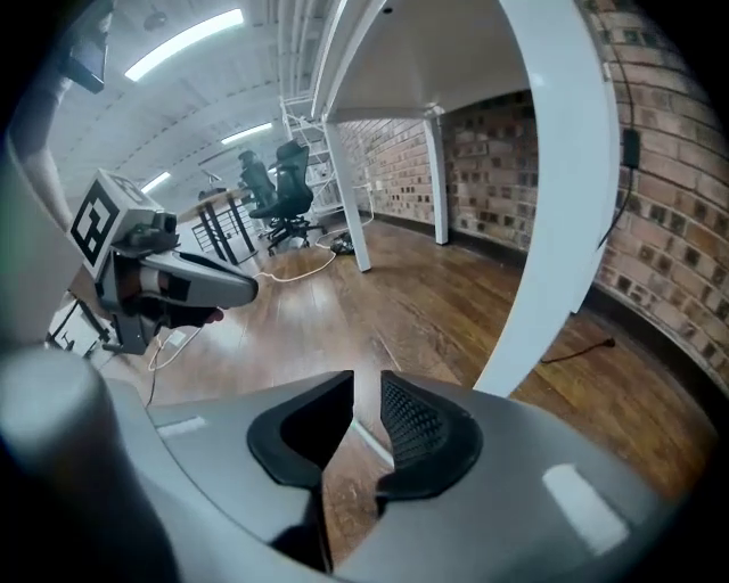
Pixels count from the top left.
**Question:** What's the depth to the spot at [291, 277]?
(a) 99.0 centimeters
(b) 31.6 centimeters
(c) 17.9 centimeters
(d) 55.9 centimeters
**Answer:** (a)

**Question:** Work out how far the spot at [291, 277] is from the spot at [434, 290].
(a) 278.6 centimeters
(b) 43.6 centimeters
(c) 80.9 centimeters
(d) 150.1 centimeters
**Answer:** (c)

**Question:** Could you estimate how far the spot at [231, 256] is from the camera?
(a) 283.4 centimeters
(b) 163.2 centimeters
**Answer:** (b)

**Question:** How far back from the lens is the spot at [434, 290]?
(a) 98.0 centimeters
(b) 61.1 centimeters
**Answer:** (b)

